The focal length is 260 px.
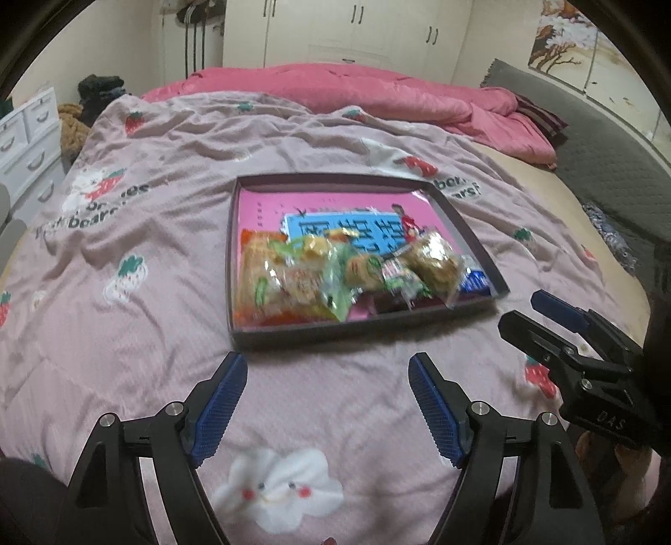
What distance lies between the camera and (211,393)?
0.267ft

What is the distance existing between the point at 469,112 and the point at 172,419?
3.898ft

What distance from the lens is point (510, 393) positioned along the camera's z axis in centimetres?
20.3

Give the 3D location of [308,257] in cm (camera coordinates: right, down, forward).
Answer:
(-1.8, -2.6, 22.2)

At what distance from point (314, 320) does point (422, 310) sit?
3.74 inches

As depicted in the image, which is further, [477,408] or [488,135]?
[488,135]

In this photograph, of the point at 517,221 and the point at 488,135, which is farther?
the point at 488,135

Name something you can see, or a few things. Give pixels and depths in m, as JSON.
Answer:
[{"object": "pink book", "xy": [326, 204], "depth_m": 0.336}, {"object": "shallow dark tray", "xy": [461, 227], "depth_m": 0.330}, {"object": "strawberry-print blanket", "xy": [125, 234], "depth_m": 0.231}, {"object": "shallow dark box", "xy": [232, 259], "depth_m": 0.234}]

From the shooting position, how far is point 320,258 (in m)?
0.222

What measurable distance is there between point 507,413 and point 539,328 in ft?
0.463

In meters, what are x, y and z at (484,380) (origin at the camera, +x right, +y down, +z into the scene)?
(0.153, 0.093, 0.214)

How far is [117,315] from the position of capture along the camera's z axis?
18.9 centimetres

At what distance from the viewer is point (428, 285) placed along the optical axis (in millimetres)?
237

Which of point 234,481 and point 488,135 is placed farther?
point 488,135

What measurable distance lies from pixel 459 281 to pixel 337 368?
143mm

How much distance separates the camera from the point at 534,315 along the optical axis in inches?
9.88

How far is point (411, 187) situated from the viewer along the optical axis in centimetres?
37.9

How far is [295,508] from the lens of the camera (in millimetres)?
134
